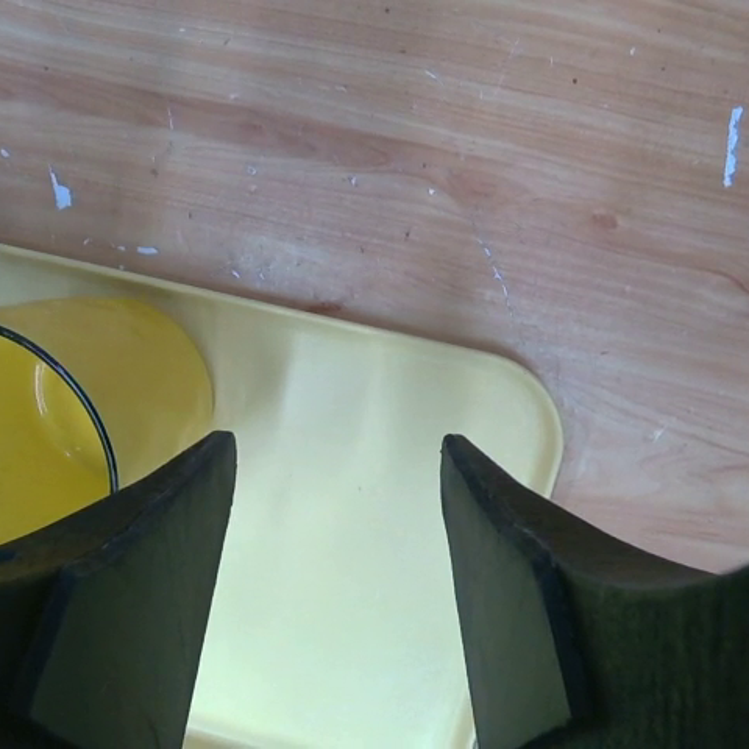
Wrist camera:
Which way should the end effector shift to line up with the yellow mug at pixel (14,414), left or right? For the yellow mug at pixel (14,414), it's left.
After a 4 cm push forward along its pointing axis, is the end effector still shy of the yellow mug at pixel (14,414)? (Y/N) Y
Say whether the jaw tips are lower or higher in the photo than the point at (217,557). In the photo, the jaw tips appear higher than the point at (217,557).
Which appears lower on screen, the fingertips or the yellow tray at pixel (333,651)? The yellow tray at pixel (333,651) is lower in the image.
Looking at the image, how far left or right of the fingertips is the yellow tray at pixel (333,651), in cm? About 0.7 cm to the left, I think.
